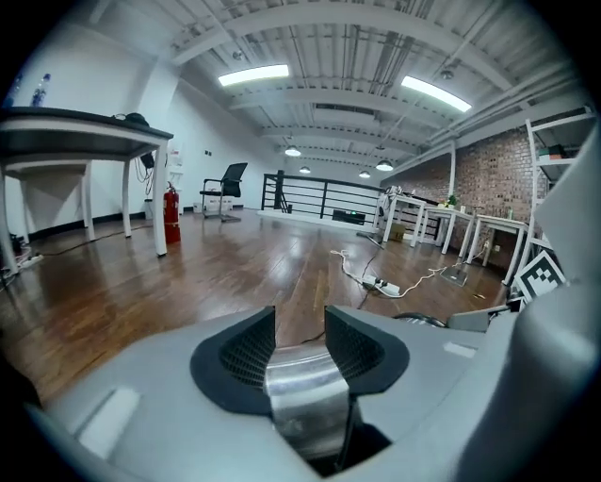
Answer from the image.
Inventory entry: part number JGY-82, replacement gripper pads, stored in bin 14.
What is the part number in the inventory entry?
The part number is JGY-82.
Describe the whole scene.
A gripper with two dark jaws is seen close up in a large, bright room with pale walls, a brick wall and exposed ceiling beams. Desks stand along both sides, with a black office chair and a red fire extinguisher towards the left. A white power strip and cables lie on the floor, and a dark railing runs across the back.
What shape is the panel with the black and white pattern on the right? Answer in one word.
Square
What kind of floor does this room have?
The room has a shiny brown wood-look floor.
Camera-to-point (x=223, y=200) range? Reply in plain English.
Point (x=223, y=200) is at a depth of 3.19 m.
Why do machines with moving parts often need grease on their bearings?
Grease reduces friction and wear, so the parts turn smoothly and last longer.
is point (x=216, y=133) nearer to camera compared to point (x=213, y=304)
no
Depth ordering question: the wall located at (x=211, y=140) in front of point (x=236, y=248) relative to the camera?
no
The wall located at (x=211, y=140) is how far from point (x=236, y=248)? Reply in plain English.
A string stretched from point (x=236, y=248) to the wall located at (x=211, y=140) would measure 3.17 m.
